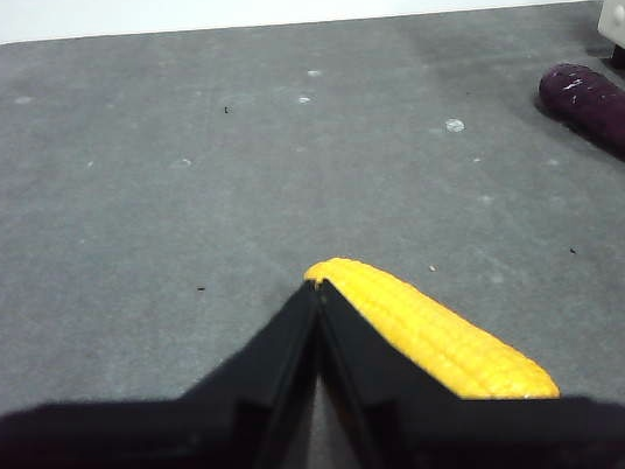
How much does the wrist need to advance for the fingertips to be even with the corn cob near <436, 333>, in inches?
Around 3.0 in to go.
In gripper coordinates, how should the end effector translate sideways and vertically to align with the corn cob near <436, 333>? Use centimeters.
Shift 4.7 cm to the right and 5.8 cm down.
